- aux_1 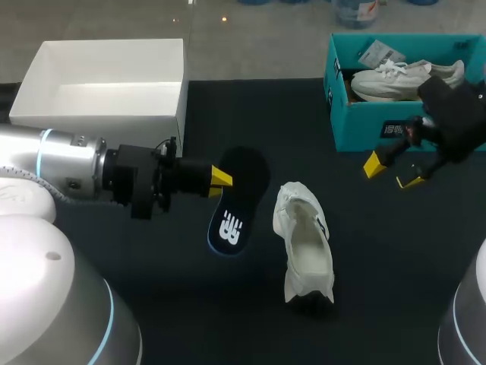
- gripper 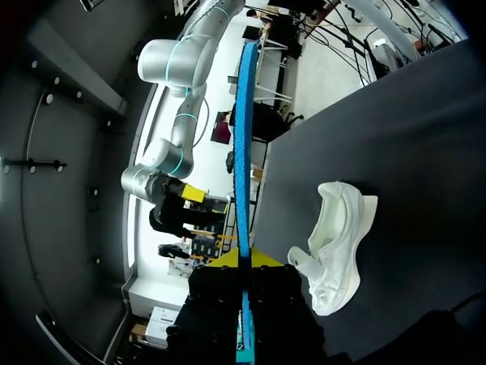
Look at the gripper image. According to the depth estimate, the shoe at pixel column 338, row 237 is 0.25 metres from the camera.
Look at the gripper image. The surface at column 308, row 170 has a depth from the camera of 0.55 metres.
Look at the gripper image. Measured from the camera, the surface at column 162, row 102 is 2.94 metres away.
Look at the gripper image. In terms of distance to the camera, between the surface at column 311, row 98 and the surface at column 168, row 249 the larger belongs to the surface at column 168, row 249.
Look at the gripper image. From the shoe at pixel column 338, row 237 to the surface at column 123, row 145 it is 3.35 metres.
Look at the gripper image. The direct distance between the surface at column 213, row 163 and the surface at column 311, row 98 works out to 2.08 metres.
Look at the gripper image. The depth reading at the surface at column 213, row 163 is 3.20 metres.
